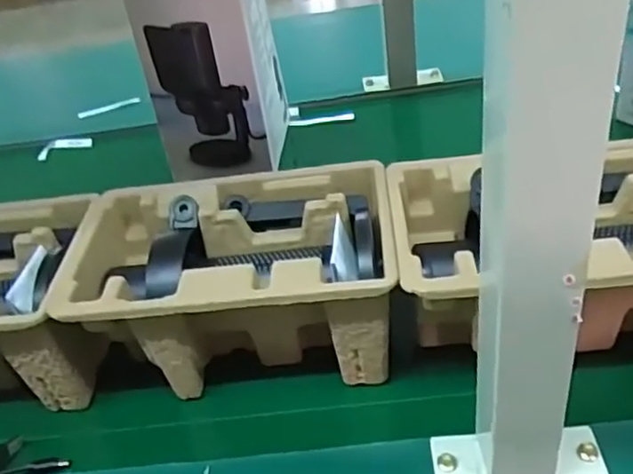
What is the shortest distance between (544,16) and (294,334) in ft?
0.989

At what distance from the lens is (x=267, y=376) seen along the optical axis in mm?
496

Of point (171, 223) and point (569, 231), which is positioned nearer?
point (569, 231)

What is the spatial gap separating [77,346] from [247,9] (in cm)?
35.0

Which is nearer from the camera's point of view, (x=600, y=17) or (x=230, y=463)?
(x=600, y=17)

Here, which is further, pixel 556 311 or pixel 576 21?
pixel 556 311

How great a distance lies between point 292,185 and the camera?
0.499 m

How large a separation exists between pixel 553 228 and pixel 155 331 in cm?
26.5

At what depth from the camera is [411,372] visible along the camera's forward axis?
1.577 ft

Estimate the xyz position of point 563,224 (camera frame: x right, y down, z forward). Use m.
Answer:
(0.101, -0.005, 0.263)

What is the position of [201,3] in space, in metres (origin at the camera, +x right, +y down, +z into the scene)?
(-0.105, -0.214, 0.584)

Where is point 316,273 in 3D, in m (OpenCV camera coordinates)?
(0.000, 0.023, 0.402)

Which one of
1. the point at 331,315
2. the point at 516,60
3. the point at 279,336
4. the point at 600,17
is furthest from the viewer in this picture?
the point at 279,336

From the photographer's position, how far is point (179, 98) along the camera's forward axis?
0.647 metres

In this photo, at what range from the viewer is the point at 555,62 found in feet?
0.766

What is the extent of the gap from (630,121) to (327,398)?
17.88 inches

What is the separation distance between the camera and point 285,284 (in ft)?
1.311

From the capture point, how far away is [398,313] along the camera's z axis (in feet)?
1.551

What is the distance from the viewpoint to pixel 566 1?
0.220 meters

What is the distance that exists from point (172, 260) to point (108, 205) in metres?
0.094

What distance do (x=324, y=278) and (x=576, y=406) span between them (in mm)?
211

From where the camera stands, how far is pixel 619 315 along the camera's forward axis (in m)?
0.433

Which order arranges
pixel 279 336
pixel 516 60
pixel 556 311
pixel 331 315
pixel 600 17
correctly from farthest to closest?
pixel 279 336 > pixel 331 315 > pixel 556 311 > pixel 516 60 > pixel 600 17
